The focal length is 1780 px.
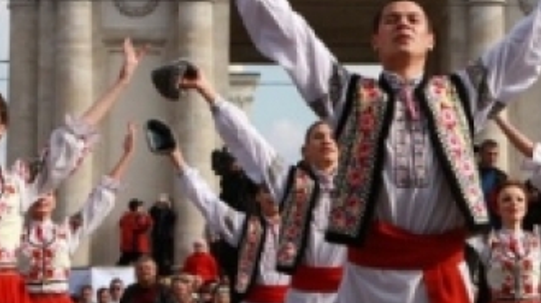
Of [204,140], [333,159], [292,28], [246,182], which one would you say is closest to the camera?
[292,28]

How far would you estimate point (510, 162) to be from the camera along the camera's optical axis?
1355 inches

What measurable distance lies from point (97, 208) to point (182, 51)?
22463 millimetres

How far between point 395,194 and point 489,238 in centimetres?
527

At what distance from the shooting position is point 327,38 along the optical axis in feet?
140

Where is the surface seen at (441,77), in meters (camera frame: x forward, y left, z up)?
(6.35, -0.61, 0.26)

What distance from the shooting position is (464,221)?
6211 mm

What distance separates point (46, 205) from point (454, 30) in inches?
953

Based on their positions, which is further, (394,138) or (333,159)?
(333,159)

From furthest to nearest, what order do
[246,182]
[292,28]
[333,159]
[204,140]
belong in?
[204,140] > [246,182] > [333,159] > [292,28]

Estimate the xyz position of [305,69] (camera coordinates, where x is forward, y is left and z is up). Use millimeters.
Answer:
(6253, -123, 287)

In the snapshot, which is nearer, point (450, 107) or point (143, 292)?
point (450, 107)

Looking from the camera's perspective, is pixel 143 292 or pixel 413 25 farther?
pixel 143 292

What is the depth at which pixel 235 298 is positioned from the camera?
40.9 ft

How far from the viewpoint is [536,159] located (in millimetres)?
8766

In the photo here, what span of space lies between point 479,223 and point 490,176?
10620mm

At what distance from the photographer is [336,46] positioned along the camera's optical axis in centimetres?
4386

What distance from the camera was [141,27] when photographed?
3451 centimetres

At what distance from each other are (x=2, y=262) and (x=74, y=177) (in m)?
23.9

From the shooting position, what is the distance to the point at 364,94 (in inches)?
247

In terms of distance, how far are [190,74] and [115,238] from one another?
2438 cm

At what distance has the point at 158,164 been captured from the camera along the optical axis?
34.0 metres

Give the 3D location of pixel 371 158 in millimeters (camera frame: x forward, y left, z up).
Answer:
(6194, -349, -23)
